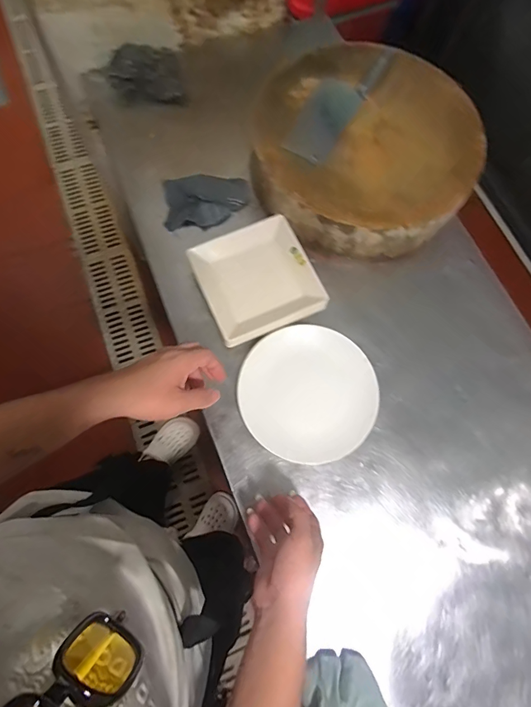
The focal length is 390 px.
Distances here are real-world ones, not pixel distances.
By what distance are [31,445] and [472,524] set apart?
2.042ft

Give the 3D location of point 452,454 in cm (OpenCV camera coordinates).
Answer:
(30.7, 16.6, 64.9)

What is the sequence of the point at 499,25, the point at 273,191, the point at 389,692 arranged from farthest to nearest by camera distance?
the point at 499,25, the point at 273,191, the point at 389,692

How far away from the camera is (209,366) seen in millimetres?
494

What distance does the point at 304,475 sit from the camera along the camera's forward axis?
634 millimetres

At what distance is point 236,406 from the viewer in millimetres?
651

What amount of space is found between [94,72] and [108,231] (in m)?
0.882

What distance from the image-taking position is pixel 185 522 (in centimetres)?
137.3

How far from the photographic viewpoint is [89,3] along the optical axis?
0.777 m

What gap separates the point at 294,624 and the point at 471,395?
1.524ft

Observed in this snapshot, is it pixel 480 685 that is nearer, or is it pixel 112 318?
pixel 480 685

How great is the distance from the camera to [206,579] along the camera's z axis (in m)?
0.881

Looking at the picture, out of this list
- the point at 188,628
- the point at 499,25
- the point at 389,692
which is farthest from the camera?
the point at 499,25

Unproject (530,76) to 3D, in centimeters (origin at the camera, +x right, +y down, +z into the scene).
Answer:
(99.9, -104.3, 148.8)

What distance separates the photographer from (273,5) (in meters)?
0.922

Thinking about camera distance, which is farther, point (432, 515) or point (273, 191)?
point (273, 191)

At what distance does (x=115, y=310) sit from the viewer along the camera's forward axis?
163.3cm

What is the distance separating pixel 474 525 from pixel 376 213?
0.528 meters

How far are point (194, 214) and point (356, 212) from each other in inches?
12.01

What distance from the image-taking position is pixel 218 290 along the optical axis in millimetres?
695

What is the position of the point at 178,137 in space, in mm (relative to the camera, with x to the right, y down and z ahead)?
(-189, -470, 857)

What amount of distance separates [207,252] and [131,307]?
3.397 ft
